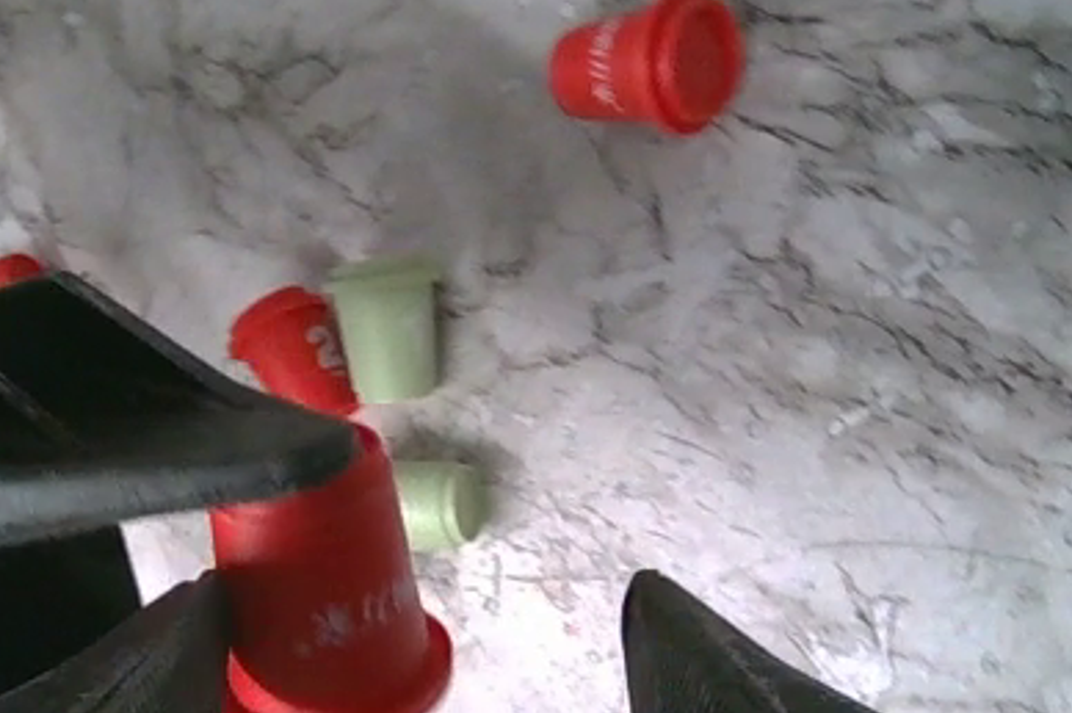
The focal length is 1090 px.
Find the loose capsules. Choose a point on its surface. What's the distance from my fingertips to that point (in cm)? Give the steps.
Where the fingertips would meet: pixel (401, 608), depth ≈ 14.9 cm
Loose capsules: pixel (653, 56), depth ≈ 26.5 cm
Forward = object depth - fingertip depth = 26.5 - 14.9 = 11.6 cm
Right of the fingertips ≈ 5.7 cm
Down from the fingertips ≈ -12.1 cm
Straight-line distance = sqrt(forward^2 + right^2 + down^2) = sqrt(11.6^2 + 5.7^2 + (-12.1)^2) = 17.7 cm
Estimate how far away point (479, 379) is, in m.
0.336
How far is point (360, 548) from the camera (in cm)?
14.3
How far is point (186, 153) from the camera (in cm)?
40.9
